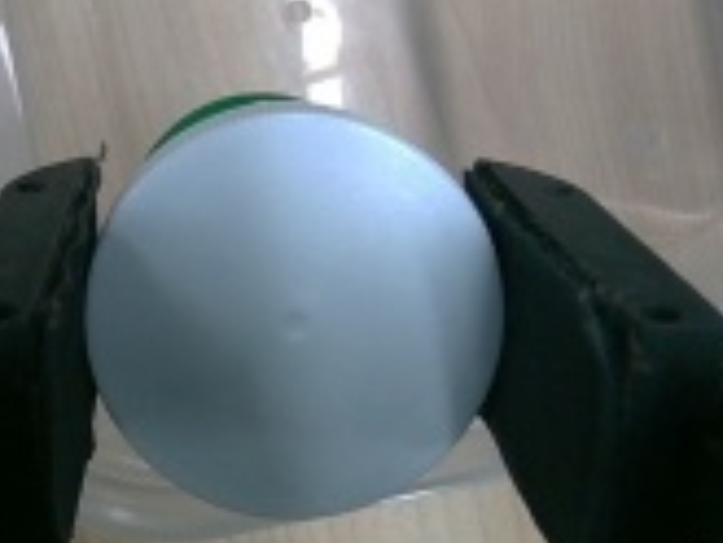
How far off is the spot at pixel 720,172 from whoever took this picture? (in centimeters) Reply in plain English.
The camera is separated from the spot at pixel 720,172 by 25.3cm.
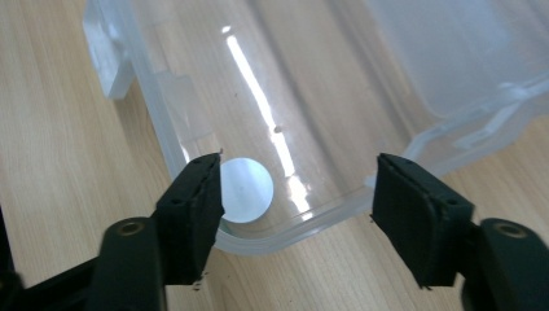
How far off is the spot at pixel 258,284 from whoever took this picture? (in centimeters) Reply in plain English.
The camera is separated from the spot at pixel 258,284 by 21.1cm.
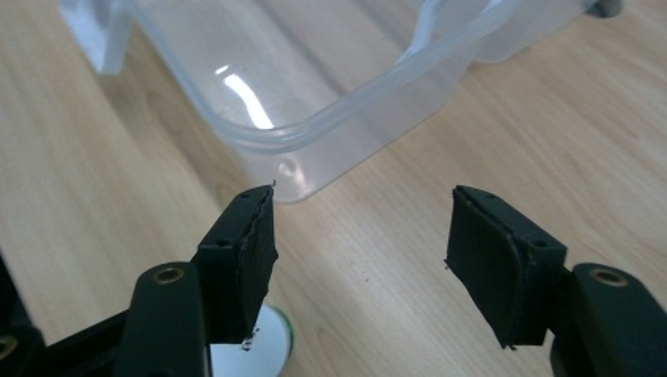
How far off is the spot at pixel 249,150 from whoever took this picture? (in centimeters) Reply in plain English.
The camera is separated from the spot at pixel 249,150 by 15.3cm.
